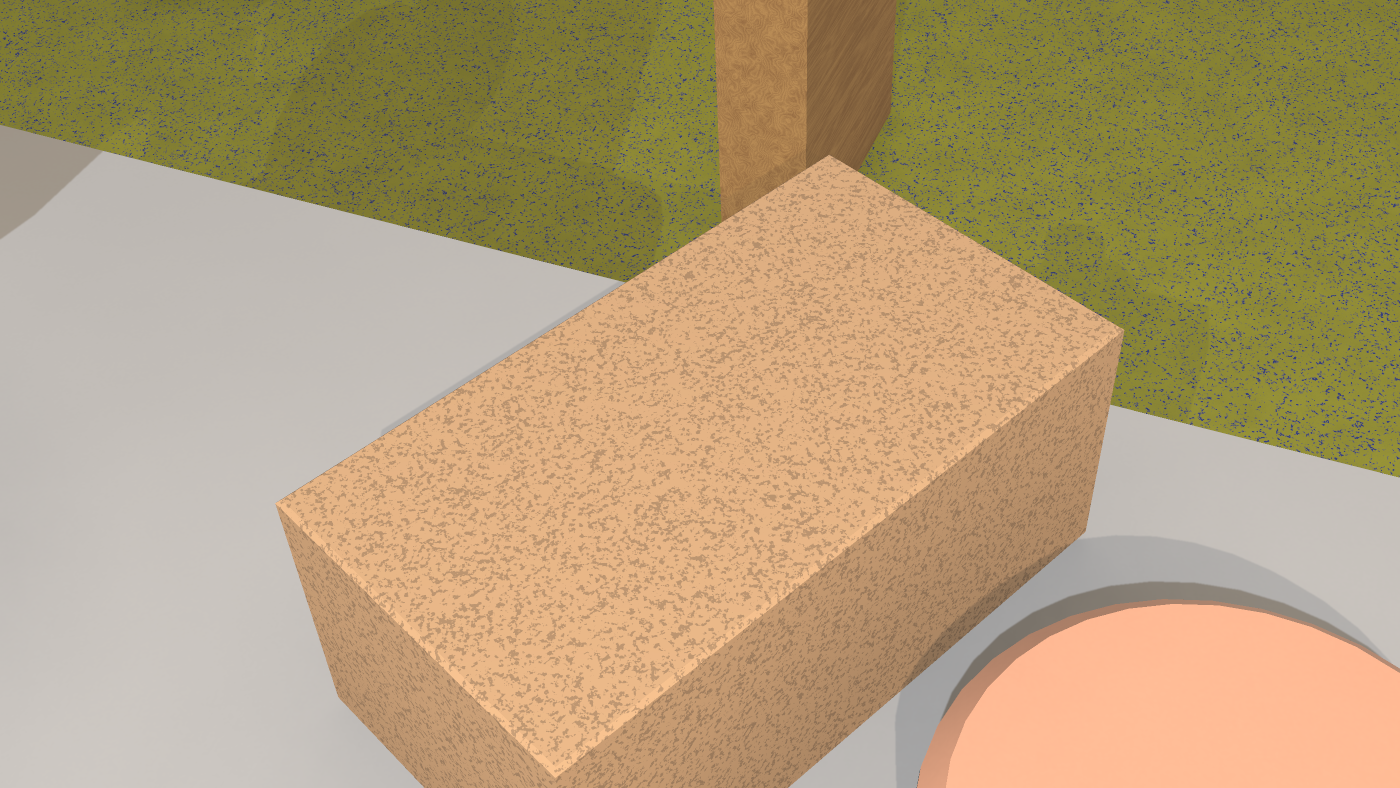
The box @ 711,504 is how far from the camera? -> Approx. 249mm
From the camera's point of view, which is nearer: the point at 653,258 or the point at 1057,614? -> The point at 1057,614
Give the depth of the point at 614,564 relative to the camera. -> Approx. 242mm
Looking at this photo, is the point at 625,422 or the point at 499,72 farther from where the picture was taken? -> The point at 499,72
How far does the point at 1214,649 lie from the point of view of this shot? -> Approx. 248mm
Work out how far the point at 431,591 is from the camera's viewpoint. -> Approx. 240mm
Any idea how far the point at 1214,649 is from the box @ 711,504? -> Approx. 76mm
